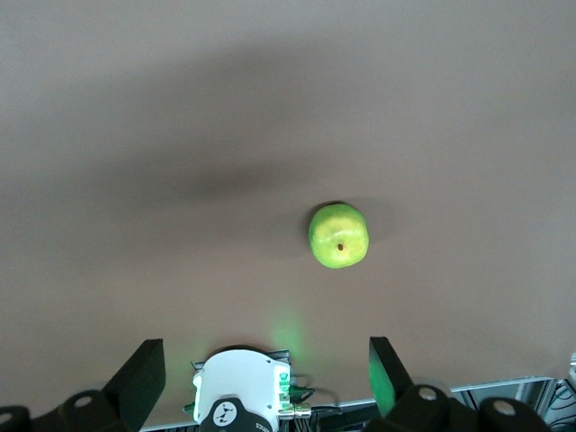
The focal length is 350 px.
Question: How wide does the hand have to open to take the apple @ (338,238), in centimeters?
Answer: roughly 7.5 centimeters

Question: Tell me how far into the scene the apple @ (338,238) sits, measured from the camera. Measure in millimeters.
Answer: roughly 432 millimeters

